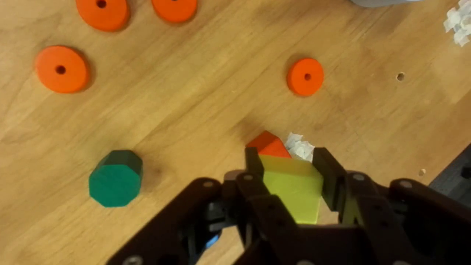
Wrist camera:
Is the green block at (115, 179) too wide to fit between gripper fingers that open to 1.9 centimetres?
Yes
The orange disc at (63, 72) needs to end up where the green block at (115, 179) is; how far left/right, up/down and forward/back should it go by the camera's axes? (Unit: centimetres)
4.2 centimetres to the right, 8.4 centimetres down, 0.2 centimetres back
